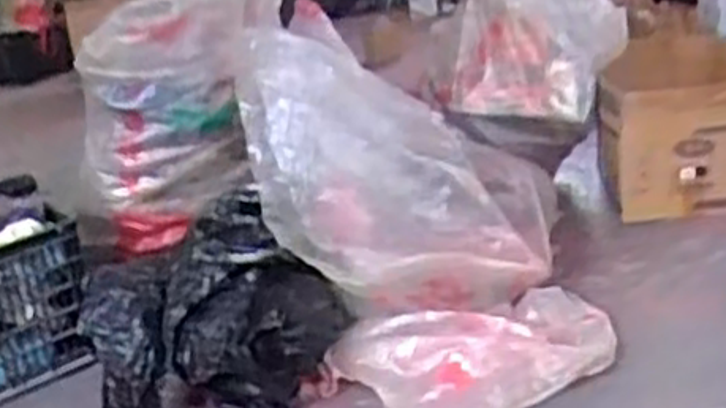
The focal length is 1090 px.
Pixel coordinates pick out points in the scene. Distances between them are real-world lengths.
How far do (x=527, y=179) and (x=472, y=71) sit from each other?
32.0cm

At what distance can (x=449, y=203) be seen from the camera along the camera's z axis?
6.463 feet

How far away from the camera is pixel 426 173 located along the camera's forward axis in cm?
197.1

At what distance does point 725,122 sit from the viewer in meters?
2.23

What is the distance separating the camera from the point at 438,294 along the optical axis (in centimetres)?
181.7

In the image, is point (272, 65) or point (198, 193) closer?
point (272, 65)

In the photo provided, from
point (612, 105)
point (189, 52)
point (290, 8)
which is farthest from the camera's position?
point (290, 8)

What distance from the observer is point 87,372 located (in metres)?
1.92

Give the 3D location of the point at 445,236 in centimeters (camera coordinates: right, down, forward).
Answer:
(14.3, 5.7, 190.8)

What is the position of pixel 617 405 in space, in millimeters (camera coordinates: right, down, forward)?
(381, 302, 1642)

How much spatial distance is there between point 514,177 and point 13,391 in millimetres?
1040

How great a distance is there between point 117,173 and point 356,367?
26.86 inches

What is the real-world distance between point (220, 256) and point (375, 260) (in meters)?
0.26

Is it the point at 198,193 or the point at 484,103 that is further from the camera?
the point at 484,103

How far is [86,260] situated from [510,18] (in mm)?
1061

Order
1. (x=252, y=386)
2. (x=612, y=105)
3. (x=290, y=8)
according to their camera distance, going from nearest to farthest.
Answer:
(x=252, y=386)
(x=612, y=105)
(x=290, y=8)

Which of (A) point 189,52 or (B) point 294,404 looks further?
(A) point 189,52

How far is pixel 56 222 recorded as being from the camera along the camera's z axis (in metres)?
2.01

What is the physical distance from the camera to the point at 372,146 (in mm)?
1934

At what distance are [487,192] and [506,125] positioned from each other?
1.456 feet

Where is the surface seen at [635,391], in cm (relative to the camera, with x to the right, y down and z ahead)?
(41.8, 28.9, 169.0)

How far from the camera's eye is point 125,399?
1.71 meters

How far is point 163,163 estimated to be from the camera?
215.6 centimetres
